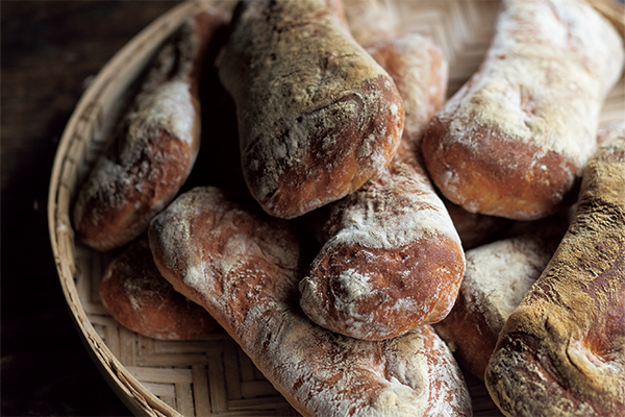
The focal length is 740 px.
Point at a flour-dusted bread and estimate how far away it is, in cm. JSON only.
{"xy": [391, 224], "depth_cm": 37.0}
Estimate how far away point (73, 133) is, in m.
0.48
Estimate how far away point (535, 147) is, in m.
0.40
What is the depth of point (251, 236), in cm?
40.5
